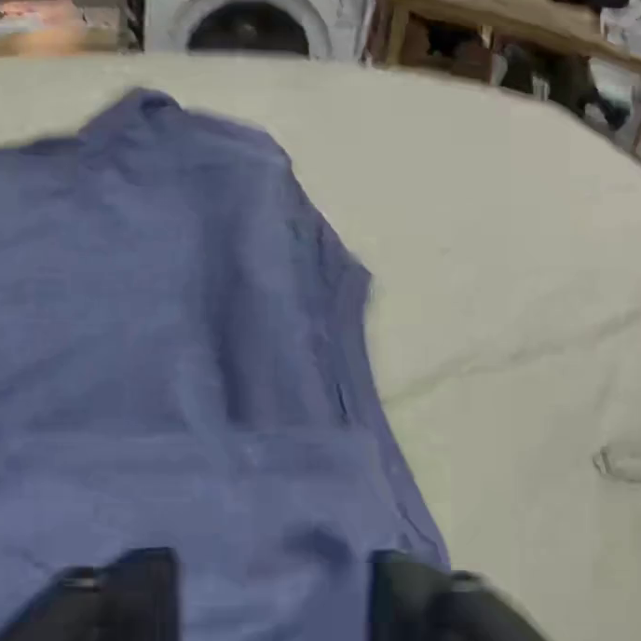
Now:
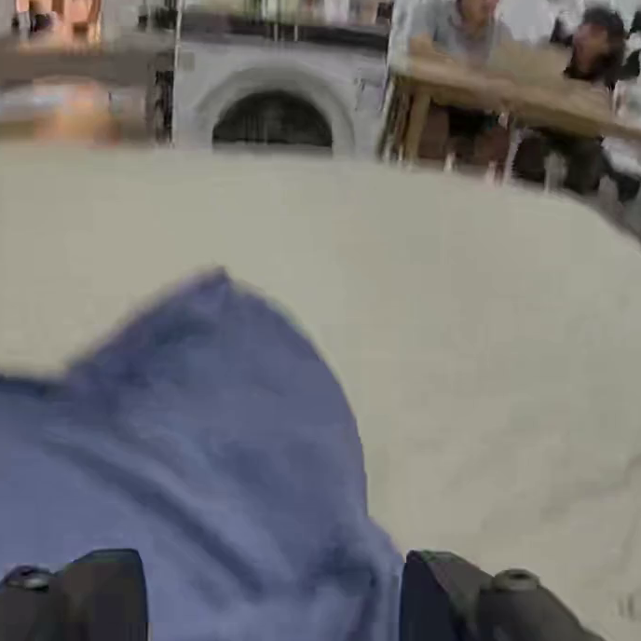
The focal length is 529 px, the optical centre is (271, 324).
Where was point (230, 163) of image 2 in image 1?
[206, 63]
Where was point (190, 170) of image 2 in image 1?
[166, 69]
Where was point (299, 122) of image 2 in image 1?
[276, 32]
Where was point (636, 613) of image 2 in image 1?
[611, 469]
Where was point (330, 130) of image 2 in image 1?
[306, 40]
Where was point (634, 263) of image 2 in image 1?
[613, 165]
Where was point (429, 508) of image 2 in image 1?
[394, 348]
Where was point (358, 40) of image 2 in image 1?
out of view
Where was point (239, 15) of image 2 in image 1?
out of view
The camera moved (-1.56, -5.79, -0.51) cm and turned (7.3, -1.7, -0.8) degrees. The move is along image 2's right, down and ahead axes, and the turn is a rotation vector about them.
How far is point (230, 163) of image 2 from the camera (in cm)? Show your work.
Same point in image 1: (206, 63)
Lens distortion: too large to triangulate
Depth: about 89.5 cm
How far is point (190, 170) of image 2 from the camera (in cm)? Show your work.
Same point in image 1: (166, 69)
Lens distortion: too large to triangulate
Depth: about 83.5 cm
